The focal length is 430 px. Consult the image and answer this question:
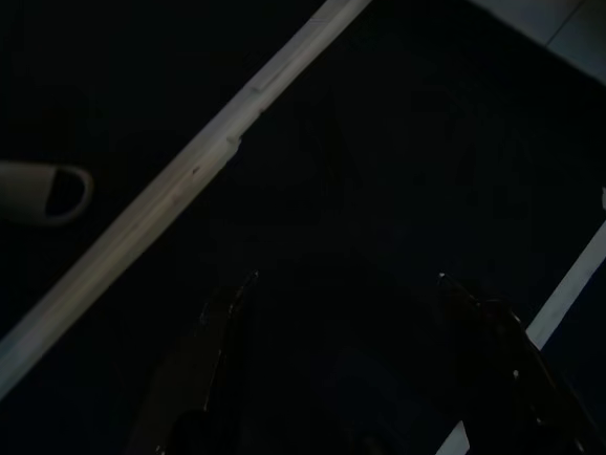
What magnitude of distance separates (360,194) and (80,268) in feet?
1.425

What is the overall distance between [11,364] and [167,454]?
680 millimetres

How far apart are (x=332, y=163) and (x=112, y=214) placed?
0.350 meters

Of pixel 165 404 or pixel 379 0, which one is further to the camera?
pixel 379 0

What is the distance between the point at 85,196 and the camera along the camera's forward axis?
2.193 ft

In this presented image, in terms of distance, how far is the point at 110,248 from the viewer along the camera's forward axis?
646 millimetres

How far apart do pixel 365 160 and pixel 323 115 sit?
106 mm

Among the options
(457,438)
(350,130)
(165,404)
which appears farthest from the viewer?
(350,130)

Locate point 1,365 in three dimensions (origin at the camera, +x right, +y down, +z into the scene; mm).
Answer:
(-419, 192, 598)

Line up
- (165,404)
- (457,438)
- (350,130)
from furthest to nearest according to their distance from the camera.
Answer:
1. (350,130)
2. (457,438)
3. (165,404)

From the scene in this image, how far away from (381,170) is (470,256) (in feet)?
0.618

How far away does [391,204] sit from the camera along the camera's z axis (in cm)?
65.6

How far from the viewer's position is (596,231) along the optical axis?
626mm

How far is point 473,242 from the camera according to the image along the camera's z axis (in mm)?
631

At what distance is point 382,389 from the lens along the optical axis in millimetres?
569

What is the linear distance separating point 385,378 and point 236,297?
0.533m

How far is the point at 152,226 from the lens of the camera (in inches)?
25.69

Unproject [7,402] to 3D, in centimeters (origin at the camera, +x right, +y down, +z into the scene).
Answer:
(-39.9, 23.6, 58.1)

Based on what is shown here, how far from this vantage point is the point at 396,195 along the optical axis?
2.168 feet

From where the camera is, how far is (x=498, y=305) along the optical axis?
0.310ft

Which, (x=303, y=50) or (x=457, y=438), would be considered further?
(x=303, y=50)

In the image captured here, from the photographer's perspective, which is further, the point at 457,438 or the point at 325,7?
the point at 325,7

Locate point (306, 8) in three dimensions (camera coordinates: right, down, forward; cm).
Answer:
(0.7, -40.0, 78.7)
